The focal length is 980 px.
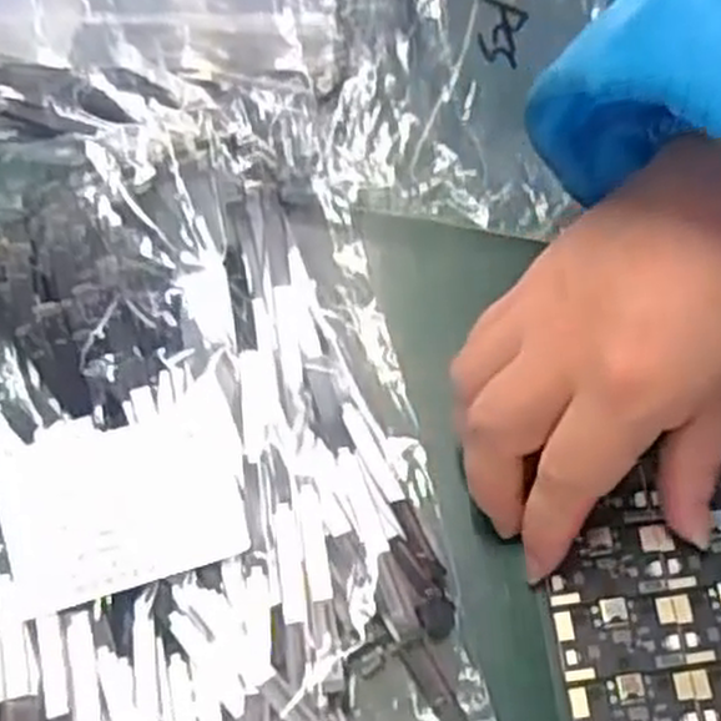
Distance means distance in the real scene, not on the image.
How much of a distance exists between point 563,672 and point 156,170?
0.682 ft

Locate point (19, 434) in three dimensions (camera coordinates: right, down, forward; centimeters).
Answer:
(-10.5, 2.4, 31.1)

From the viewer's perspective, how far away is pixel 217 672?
0.269m

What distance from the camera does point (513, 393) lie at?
0.266 m

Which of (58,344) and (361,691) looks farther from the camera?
(58,344)

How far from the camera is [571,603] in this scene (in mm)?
283

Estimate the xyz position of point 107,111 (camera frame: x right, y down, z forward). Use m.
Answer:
(-0.088, -0.086, 0.360)

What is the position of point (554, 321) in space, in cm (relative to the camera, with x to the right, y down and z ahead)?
(5.3, -1.0, 26.6)

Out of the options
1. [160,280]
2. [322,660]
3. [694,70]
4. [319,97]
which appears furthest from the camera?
[319,97]

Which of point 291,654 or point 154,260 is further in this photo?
point 154,260

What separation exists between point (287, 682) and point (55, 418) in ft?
0.376

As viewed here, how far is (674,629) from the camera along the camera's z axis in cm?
27.7

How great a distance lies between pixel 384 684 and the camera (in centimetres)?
27.6

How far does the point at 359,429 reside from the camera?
311 mm

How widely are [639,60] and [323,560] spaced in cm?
15.9

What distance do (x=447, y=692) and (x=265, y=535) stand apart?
7.1cm

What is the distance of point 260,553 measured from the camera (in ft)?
0.943

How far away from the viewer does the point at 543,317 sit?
27.0 centimetres

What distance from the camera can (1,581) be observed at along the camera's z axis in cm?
29.4

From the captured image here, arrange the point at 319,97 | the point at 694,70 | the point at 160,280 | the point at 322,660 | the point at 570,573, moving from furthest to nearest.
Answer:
the point at 319,97 → the point at 160,280 → the point at 570,573 → the point at 322,660 → the point at 694,70

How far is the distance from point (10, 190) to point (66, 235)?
0.112 ft

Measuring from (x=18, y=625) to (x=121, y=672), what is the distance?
35 millimetres

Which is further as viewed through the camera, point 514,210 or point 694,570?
point 514,210
